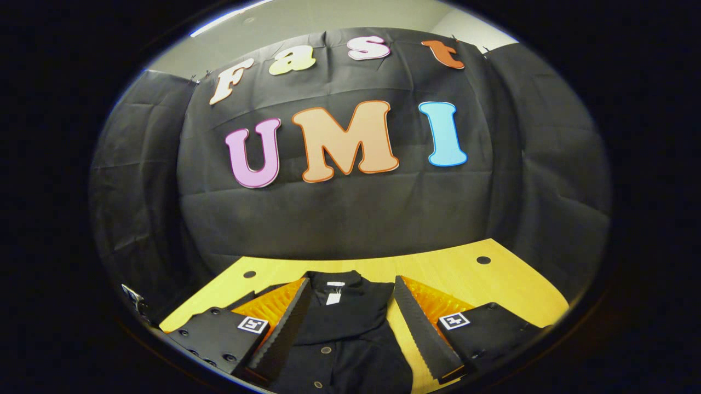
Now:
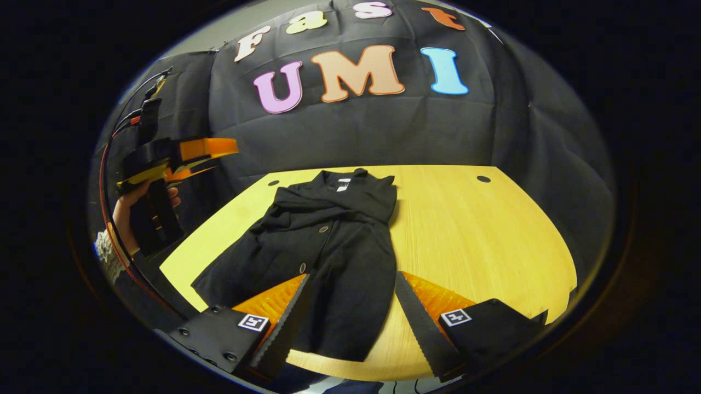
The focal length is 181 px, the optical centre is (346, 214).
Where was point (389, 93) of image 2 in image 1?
[381, 171]
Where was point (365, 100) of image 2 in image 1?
[354, 179]
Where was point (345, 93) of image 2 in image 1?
[330, 171]
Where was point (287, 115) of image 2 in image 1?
[261, 191]
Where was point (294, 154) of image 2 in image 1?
[270, 239]
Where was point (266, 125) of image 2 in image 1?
[238, 200]
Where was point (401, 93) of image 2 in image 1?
[395, 170]
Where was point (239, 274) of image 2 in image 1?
out of view
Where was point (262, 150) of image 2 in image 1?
[233, 229]
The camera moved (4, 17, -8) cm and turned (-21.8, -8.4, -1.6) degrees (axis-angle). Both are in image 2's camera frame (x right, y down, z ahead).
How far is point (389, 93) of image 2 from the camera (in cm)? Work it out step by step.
Match in image 1: (381, 171)
Lens distortion: too large to triangulate
Depth ≈ 55.3 cm
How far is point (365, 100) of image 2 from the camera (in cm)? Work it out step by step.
Match in image 1: (354, 179)
Lens distortion: too large to triangulate
Depth ≈ 59.4 cm
